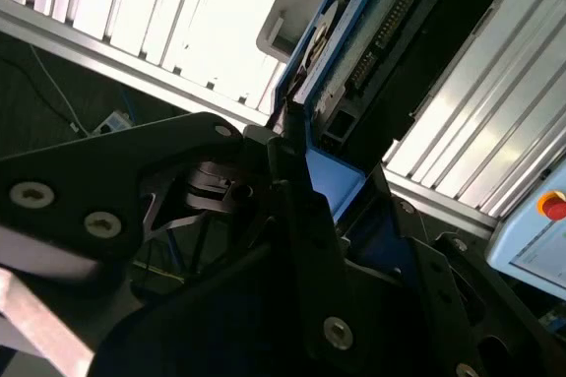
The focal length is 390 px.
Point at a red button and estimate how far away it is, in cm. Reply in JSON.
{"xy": [556, 209], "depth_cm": 48.8}
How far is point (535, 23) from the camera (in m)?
0.426
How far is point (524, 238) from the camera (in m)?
0.532
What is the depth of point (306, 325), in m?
0.061
